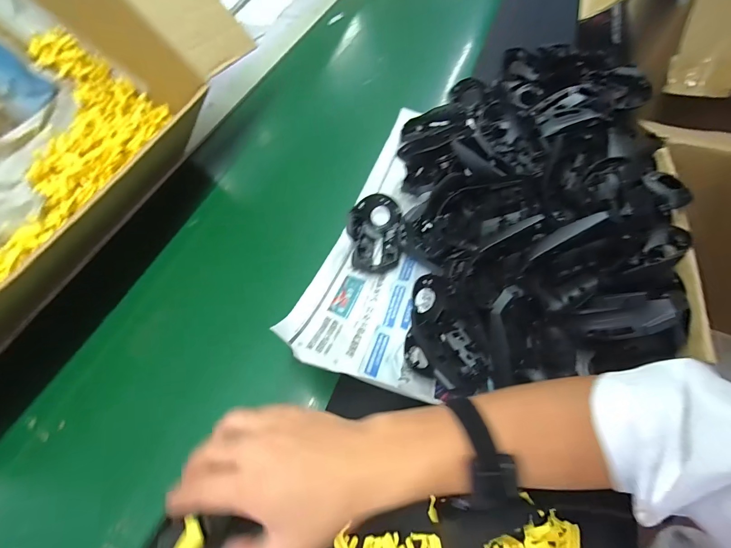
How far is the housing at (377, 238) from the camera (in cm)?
48.0
